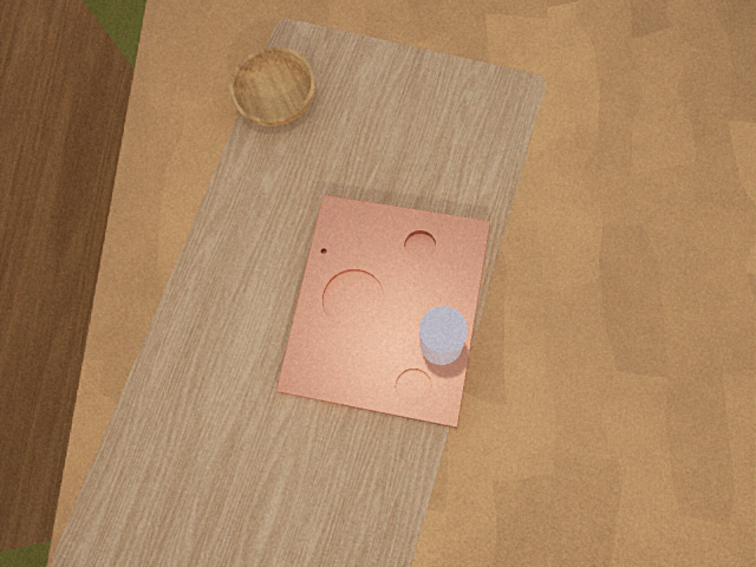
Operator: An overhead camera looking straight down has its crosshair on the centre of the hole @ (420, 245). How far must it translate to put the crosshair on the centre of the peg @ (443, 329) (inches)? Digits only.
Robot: 3.0
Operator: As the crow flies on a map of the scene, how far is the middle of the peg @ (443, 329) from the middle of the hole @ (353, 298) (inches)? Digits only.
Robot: 2.9
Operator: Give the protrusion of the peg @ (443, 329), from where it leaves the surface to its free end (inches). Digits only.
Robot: 2.0
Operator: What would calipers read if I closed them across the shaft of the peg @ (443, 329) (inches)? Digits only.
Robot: 1.2
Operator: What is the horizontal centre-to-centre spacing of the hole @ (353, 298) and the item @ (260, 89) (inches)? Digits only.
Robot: 7.6
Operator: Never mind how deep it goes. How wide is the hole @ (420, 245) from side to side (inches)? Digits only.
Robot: 1.0
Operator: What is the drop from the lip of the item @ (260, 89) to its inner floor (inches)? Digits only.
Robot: 0.6
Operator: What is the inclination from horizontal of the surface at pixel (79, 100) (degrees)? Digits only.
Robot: 90
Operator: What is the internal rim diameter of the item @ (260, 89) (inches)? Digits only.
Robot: 2.6
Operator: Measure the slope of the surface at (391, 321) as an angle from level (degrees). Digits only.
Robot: 0
